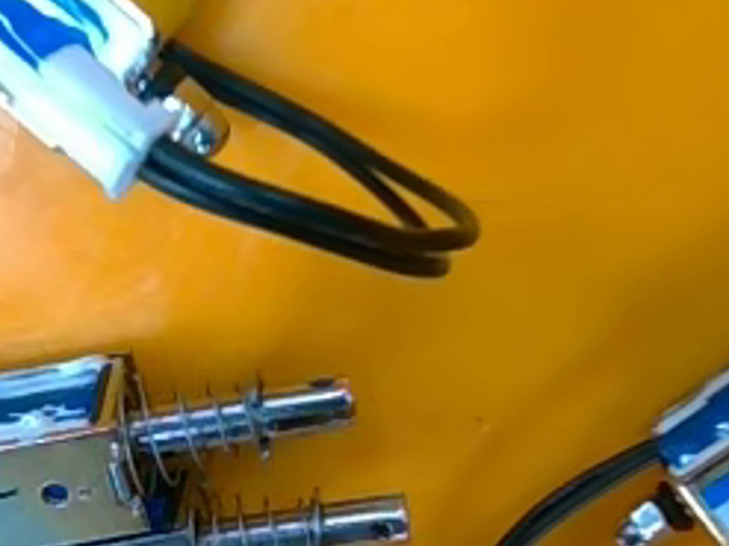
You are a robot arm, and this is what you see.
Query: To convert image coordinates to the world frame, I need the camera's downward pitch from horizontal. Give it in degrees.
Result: 71
